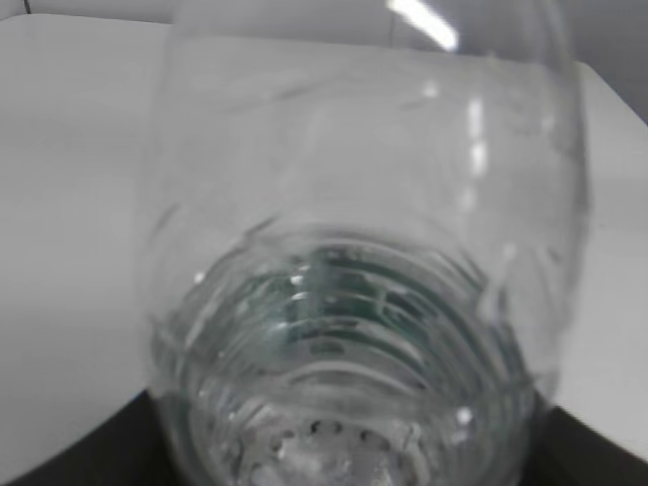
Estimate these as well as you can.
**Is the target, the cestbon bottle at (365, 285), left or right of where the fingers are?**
right

